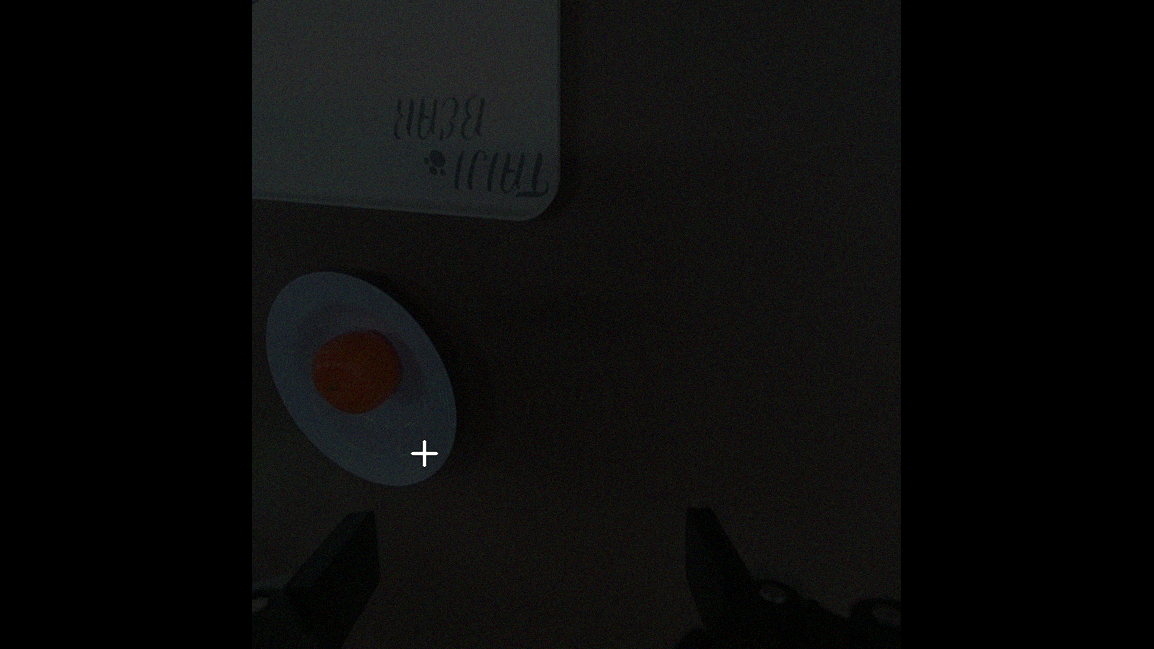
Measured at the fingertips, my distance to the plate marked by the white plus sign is 14 in.
